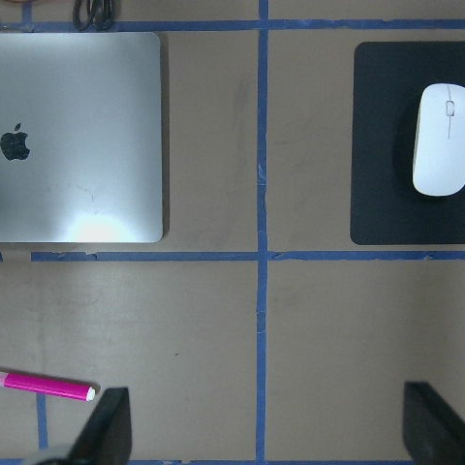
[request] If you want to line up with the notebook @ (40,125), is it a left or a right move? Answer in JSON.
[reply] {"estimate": "left"}
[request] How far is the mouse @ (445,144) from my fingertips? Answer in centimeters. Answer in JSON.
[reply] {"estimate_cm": 37.1}
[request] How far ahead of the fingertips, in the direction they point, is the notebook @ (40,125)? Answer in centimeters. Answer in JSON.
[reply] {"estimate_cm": 31.5}
